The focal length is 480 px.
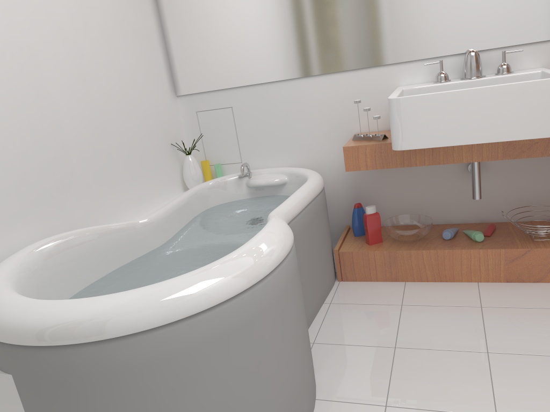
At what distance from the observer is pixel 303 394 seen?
4.94 ft

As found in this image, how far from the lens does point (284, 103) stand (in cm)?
265

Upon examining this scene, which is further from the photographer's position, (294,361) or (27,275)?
(27,275)

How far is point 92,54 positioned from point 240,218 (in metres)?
1.02

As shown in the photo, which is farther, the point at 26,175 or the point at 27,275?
the point at 26,175

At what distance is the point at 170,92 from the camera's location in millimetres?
2780

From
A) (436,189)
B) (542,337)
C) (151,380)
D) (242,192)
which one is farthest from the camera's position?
(242,192)

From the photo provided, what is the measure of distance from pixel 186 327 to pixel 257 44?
1.86m

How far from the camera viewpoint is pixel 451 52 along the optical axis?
2.30 m

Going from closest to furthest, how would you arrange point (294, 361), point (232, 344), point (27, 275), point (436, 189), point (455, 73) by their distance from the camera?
point (232, 344) < point (294, 361) < point (27, 275) < point (455, 73) < point (436, 189)

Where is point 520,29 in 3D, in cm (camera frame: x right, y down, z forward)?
(112, -81, 218)

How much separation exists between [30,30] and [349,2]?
1461mm

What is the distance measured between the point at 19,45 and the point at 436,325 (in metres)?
1.99

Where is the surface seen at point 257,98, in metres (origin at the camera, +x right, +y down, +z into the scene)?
(-0.10, -0.61, 2.69)

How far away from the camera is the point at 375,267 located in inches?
94.6

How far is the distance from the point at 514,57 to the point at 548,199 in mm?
720

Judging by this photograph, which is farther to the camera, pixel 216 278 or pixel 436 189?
pixel 436 189

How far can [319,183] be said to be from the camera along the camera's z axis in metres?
2.32

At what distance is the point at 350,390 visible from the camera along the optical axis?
1.67 m

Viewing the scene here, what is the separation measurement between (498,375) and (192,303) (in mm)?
1133

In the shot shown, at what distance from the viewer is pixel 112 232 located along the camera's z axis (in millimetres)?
1956

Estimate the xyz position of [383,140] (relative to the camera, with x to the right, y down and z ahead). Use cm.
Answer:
(52, -31, 226)

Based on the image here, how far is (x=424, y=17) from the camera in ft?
7.51
